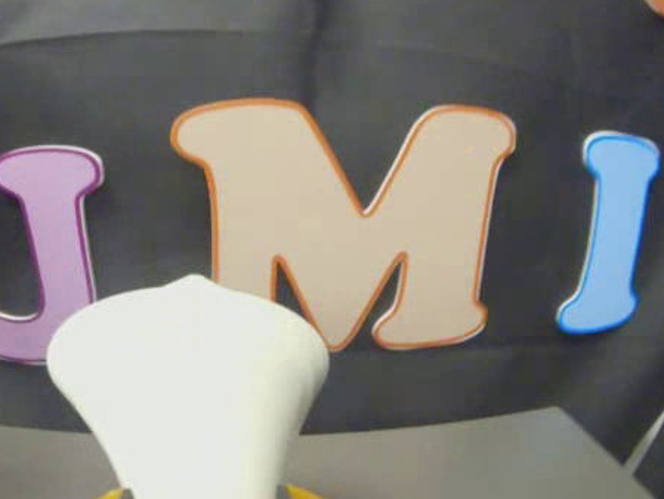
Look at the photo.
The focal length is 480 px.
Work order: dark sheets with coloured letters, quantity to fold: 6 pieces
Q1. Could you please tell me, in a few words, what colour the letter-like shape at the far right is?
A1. Bright blue

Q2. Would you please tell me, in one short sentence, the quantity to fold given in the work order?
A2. The work order gives a quantity of 6 pieces to fold.

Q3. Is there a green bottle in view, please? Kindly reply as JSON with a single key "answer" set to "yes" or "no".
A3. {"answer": "no"}

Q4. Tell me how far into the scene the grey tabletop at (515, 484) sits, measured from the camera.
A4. 0.346 metres.

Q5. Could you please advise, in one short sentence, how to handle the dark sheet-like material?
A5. Take hold of it gently by an edge and avoid scraping the decorated area.

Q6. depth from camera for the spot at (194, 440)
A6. 0.125 metres.

